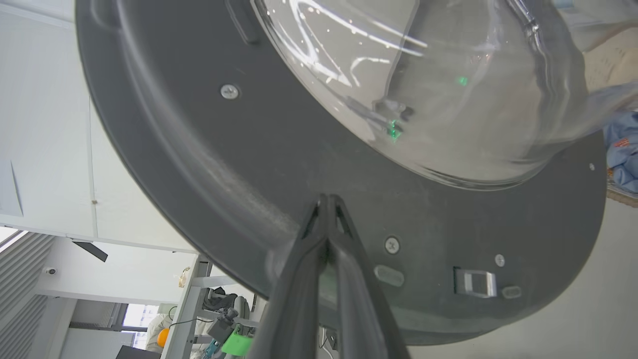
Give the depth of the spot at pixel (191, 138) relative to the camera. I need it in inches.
4.8 inches
